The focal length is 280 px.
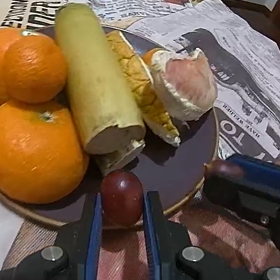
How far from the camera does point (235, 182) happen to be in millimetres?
131

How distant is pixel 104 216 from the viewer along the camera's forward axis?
0.12 m

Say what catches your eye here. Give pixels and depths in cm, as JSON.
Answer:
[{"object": "plate", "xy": [187, 173], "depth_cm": 18.8}, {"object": "red grape", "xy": [122, 198], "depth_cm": 11.4}]

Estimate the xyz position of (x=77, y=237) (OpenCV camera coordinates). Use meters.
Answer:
(-0.021, 0.033, 0.088)

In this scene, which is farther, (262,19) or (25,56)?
(262,19)

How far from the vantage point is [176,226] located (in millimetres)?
96

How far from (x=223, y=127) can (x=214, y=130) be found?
25 mm

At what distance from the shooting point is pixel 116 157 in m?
0.16

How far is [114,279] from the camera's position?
139 millimetres

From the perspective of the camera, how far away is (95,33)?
0.524ft

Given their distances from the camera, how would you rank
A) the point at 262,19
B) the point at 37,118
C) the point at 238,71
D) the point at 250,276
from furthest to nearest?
the point at 262,19
the point at 238,71
the point at 37,118
the point at 250,276

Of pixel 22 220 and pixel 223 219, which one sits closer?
pixel 22 220

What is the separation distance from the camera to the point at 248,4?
2.00 metres

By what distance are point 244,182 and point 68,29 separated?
13.4 cm

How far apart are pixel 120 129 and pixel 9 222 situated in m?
0.09

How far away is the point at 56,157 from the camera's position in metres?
0.13

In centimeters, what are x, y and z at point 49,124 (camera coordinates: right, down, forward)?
(-4.6, -0.8, 13.8)

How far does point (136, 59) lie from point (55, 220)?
0.11 meters
